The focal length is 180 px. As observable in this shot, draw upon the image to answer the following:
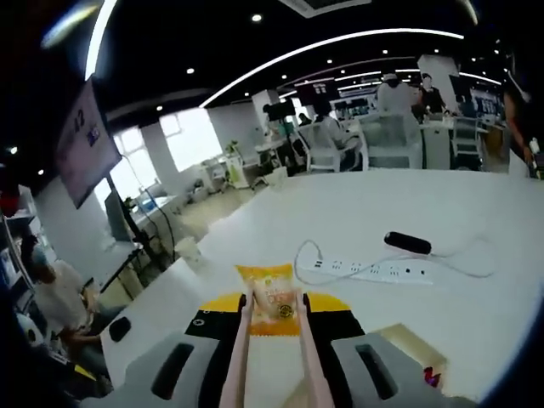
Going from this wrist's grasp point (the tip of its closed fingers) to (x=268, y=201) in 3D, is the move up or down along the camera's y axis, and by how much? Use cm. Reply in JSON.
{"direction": "up", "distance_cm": 9.8}

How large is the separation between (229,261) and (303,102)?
8.282 feet

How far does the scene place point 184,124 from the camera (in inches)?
168.69

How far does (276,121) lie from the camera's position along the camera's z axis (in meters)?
3.714

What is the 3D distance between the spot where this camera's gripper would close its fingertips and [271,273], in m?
0.017

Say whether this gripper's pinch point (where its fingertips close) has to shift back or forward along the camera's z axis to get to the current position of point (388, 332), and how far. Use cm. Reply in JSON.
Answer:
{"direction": "forward", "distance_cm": 4.6}

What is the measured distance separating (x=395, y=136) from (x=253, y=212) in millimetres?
1270

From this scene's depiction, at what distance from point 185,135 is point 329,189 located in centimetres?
500.5

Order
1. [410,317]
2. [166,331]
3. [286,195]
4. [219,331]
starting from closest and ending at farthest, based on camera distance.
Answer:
1. [219,331]
2. [410,317]
3. [166,331]
4. [286,195]

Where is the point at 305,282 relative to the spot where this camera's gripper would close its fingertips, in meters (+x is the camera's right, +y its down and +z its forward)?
(0.053, 0.096, 0.226)

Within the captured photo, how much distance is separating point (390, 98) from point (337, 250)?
6.103ft

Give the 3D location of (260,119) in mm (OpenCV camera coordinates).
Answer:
(-524, -3303, 5929)

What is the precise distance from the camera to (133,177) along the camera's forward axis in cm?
332.2

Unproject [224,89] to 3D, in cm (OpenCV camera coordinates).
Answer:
(-132.6, -319.6, 385.0)

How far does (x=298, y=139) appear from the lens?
402.0cm

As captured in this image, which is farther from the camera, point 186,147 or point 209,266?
point 186,147

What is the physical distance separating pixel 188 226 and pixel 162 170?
204.0 cm

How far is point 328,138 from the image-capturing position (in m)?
1.682

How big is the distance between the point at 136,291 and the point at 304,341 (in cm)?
228.0

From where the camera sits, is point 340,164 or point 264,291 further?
point 340,164

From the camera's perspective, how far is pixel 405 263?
11.41 inches

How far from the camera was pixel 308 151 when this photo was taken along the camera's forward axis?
1.953 m

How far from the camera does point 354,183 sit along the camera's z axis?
707 millimetres

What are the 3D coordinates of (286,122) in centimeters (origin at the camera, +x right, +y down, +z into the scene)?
(24.0, -190.9, 359.2)

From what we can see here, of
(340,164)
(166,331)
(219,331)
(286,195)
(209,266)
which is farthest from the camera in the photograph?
(340,164)

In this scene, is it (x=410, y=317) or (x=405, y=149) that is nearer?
(x=410, y=317)

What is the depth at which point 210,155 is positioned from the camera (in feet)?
16.400
